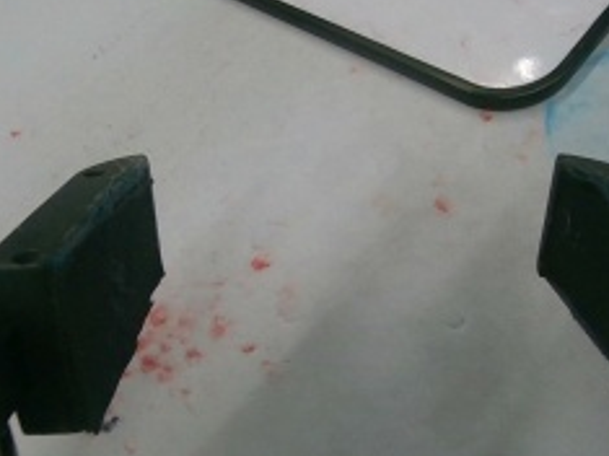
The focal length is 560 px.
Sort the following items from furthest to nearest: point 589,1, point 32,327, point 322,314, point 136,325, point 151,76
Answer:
point 151,76 → point 589,1 → point 322,314 → point 136,325 → point 32,327

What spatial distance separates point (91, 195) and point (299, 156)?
7.4cm

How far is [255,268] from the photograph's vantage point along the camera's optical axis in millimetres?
137

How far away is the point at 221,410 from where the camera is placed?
0.12 meters

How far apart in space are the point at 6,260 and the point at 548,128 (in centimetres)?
12.2

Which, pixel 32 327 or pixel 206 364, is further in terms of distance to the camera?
pixel 206 364

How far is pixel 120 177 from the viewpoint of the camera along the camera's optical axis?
9.2 cm

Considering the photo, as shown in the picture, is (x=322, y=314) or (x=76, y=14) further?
(x=76, y=14)

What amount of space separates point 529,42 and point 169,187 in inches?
4.16

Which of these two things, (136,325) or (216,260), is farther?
(216,260)

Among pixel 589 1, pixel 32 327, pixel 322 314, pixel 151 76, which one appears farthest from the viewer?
pixel 151 76

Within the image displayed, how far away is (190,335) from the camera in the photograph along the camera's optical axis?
0.434 feet

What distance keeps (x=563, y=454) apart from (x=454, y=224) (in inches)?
2.10

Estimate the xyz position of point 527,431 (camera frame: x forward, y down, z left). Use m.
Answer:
(0.106, 0.039, -0.043)

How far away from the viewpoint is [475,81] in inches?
5.78

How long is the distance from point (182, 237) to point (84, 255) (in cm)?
7.0

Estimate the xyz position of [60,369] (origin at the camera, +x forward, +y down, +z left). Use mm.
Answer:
(73, 18, 31)

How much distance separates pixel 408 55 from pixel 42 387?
12.4 cm

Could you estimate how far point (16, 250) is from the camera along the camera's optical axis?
73 mm

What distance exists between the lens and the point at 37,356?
0.07m

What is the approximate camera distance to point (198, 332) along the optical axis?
13.2 centimetres

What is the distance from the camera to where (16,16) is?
0.22 meters

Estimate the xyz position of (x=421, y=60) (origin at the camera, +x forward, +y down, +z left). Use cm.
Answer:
(15.5, -4.6, -3.2)
